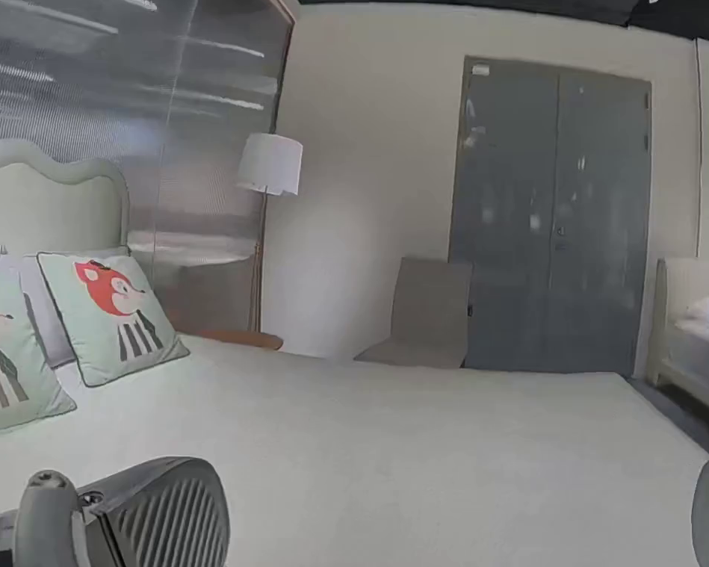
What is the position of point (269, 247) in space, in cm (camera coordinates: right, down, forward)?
(-64.2, -25.7, 316.4)

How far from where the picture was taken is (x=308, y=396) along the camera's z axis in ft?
3.642

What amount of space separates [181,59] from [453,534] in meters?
2.311

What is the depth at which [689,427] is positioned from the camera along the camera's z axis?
175.3cm

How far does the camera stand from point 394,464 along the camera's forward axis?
2.511ft

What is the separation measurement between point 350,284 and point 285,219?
2.235 feet

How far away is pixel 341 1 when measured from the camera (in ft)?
9.618

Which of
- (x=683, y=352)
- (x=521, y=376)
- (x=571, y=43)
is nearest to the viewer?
(x=521, y=376)

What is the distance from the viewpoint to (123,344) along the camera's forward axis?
112.7 centimetres

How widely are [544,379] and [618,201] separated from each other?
2004 mm

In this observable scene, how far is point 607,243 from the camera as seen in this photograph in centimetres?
259.1

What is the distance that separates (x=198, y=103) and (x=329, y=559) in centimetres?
231.6

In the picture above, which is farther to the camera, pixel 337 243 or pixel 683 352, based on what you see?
pixel 337 243

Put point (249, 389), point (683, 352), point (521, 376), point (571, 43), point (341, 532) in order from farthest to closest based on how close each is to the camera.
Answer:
point (571, 43)
point (683, 352)
point (521, 376)
point (249, 389)
point (341, 532)

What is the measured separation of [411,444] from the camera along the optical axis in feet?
2.774

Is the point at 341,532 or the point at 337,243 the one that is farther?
the point at 337,243

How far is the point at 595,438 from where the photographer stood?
0.808 metres

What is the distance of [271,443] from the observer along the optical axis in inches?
32.92

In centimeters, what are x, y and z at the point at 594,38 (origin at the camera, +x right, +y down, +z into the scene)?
(170.5, -185.8, 245.4)

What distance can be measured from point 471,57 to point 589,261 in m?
1.728

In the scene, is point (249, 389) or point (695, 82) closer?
point (249, 389)

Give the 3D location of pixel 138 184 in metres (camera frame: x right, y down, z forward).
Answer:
(-1.033, -0.432, 1.835)

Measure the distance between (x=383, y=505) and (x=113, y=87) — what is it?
1842 mm
